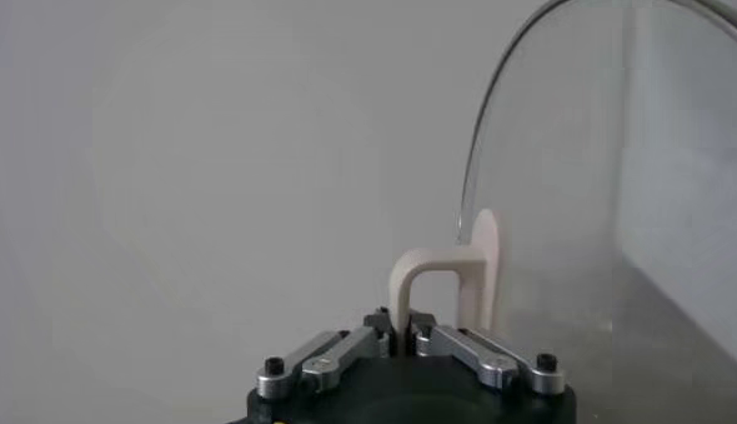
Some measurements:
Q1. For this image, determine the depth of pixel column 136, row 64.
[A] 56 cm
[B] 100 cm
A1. A

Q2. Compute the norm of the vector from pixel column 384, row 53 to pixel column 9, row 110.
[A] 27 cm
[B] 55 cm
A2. B

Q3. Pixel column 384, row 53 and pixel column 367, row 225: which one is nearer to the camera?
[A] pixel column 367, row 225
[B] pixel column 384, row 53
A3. B

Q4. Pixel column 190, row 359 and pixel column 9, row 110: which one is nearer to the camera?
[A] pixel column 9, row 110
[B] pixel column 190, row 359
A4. A

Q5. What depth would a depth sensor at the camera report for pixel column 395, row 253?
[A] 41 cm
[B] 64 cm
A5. B

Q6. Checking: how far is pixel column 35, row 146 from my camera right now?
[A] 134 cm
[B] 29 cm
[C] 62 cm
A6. C

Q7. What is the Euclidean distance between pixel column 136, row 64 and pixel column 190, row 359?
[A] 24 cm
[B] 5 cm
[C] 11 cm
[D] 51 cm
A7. D

